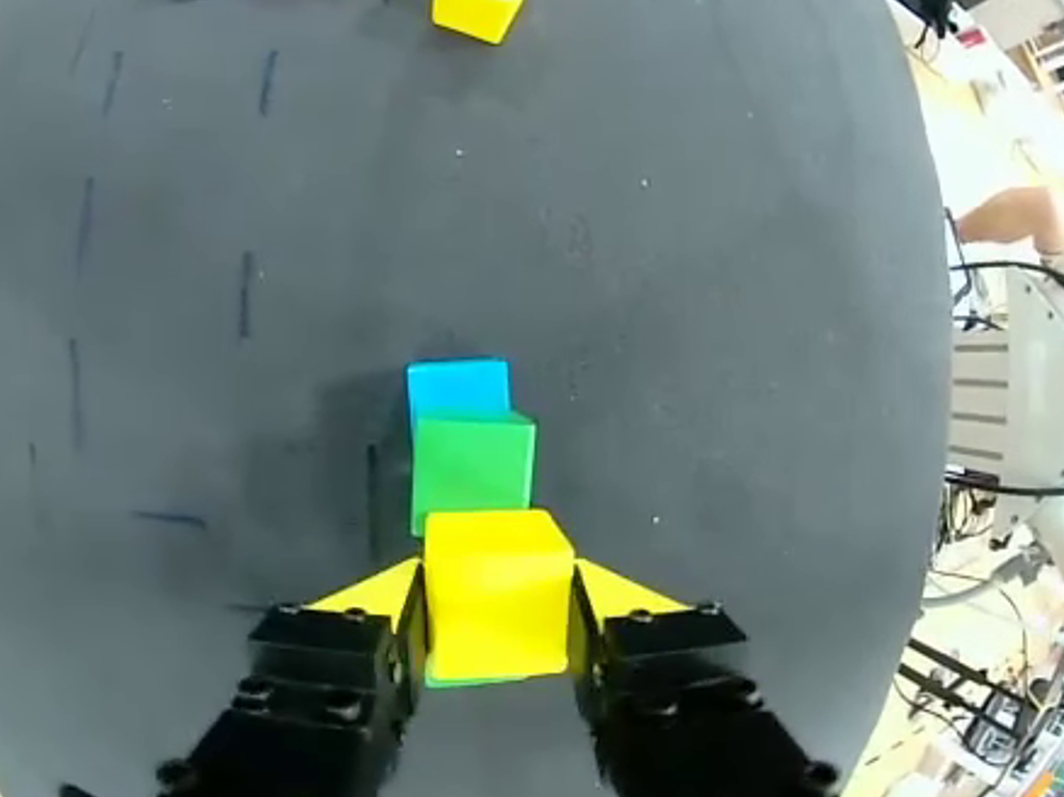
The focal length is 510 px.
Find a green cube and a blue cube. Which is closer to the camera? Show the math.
Green cube: pixel (470, 460), depth ≈ 12.5 cm
Blue cube: pixel (465, 387), depth ≈ 15.3 cm
Depths: 12.5 < 15.3
Answer: green cube
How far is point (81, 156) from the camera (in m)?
0.156
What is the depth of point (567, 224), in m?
0.187
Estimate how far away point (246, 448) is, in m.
0.172
